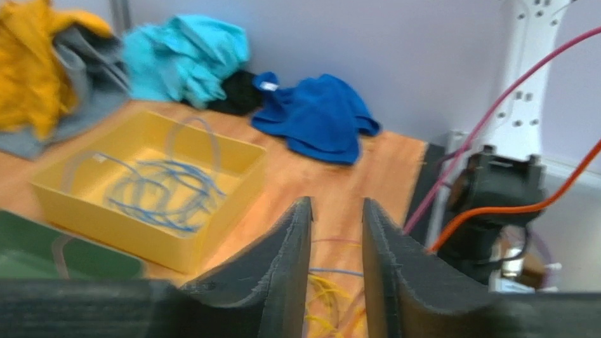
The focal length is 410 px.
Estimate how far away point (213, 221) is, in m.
0.441
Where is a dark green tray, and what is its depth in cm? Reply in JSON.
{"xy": [0, 249], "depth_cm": 41.8}
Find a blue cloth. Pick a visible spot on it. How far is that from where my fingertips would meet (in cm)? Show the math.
Where the fingertips would meet: pixel (336, 211), depth ≈ 14.9 cm
Blue cloth: pixel (314, 112), depth ≈ 66.8 cm
Ahead = object depth - fingertip depth = 66.8 - 14.9 = 51.9 cm
Right of the fingertips ≈ -3.8 cm
Down from the fingertips ≈ -9.3 cm
Straight-line distance = sqrt(ahead^2 + right^2 + down^2) = sqrt(51.9^2 + (-3.8)^2 + (-9.3)^2) = 52.9 cm
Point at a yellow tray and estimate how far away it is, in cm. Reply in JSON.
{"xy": [74, 208], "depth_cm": 43.6}
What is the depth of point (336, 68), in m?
0.779
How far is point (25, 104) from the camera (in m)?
0.582
